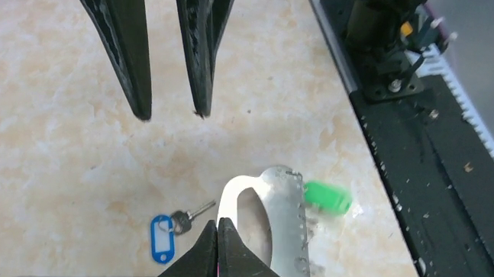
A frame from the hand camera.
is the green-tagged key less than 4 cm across yes
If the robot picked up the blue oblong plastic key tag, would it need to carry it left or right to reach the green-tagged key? right
